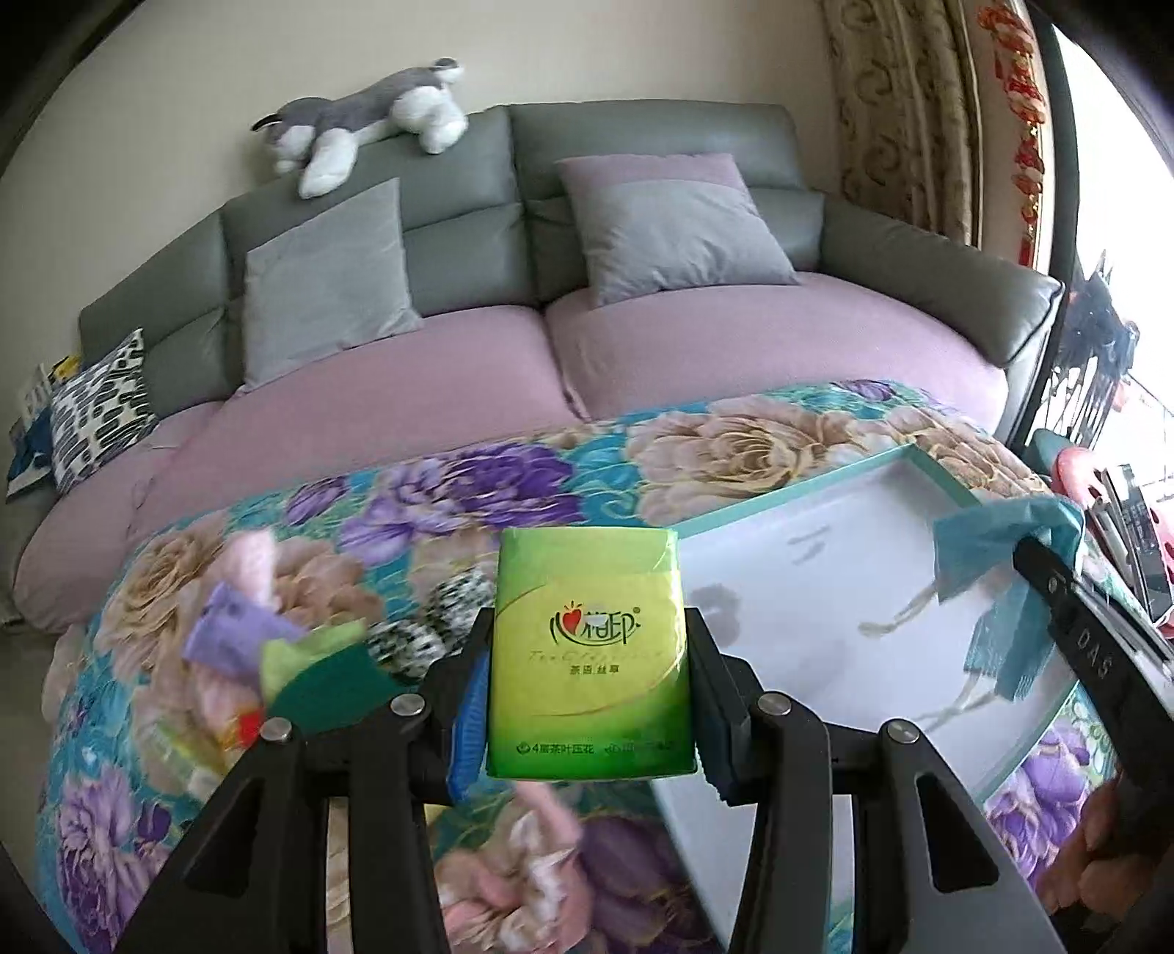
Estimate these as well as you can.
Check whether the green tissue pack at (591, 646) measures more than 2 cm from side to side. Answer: Yes.
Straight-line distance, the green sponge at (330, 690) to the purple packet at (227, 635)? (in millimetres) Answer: My estimate is 99 mm.
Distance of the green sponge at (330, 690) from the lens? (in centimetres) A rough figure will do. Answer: Around 19 cm.
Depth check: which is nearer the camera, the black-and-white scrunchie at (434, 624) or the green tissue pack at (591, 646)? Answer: The green tissue pack is the nearer one.
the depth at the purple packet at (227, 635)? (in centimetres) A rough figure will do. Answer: 21 cm from the camera.
